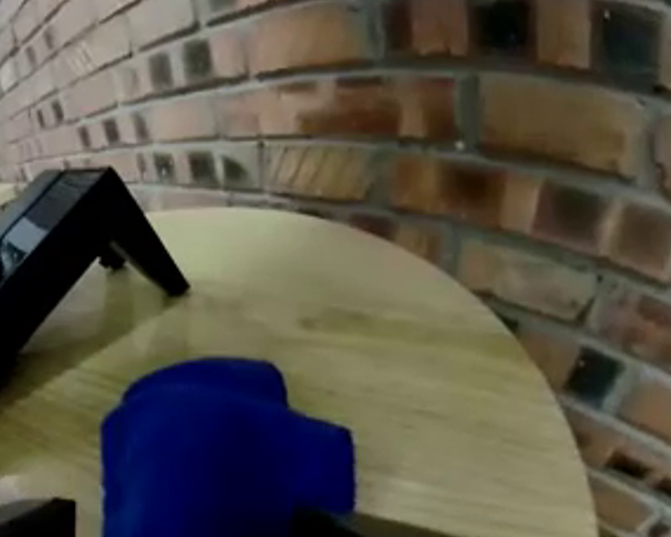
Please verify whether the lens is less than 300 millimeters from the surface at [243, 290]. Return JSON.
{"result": true}

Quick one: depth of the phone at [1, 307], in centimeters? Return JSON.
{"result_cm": 12.1}

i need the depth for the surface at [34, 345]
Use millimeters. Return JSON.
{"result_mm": 178}

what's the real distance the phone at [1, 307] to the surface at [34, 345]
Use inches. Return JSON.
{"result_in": 3.1}

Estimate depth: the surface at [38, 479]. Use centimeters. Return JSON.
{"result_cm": 9.8}

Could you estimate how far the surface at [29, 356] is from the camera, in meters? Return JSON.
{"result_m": 0.165}

